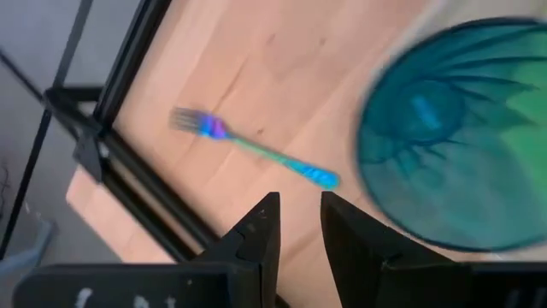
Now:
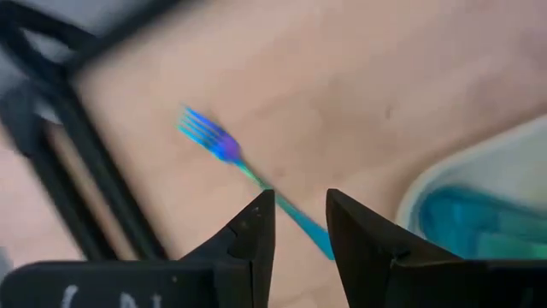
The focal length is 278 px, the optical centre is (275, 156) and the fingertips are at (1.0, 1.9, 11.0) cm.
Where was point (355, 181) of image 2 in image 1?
[320, 116]
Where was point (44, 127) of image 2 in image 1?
[107, 161]
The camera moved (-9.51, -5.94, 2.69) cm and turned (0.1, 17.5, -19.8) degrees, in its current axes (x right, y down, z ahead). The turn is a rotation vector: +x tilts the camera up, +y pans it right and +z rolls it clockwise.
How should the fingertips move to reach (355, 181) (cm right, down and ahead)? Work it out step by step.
In image 1: (320, 116)
Lens distortion: small
With the camera's turn undone = (320, 116) rotated by (-0.1, -17.5, 19.8) degrees = (247, 120)
Disparity in x = 247 - 355 = -108 px
Pixels from centre = 247 - 275 = -28 px
Depth = (focal length × move right - pixels from centre × move ahead) / disparity = (278 × (-9.51) - (-28) × 2.69) / (-108) = (-2643.78 - (-75.32)) / (-108) = -2568.46 / (-108) = 23.8 cm
Right of the camera = (x - centre x) × depth / focal length = (355 - 275) × 23.8 / 278 = 6.8 cm
Down from the camera = (y - centre y) × depth / focal length = (181 - 156) × 23.8 / 278 = 2.1 cm
Offset = (right, down, depth) - fingertips = (6.8, 2.1, 23.8) - (1.0, 1.9, 11.0) = (5.8, 0.2, 12.8) cm
Would the fingertips close on that exact spot? no
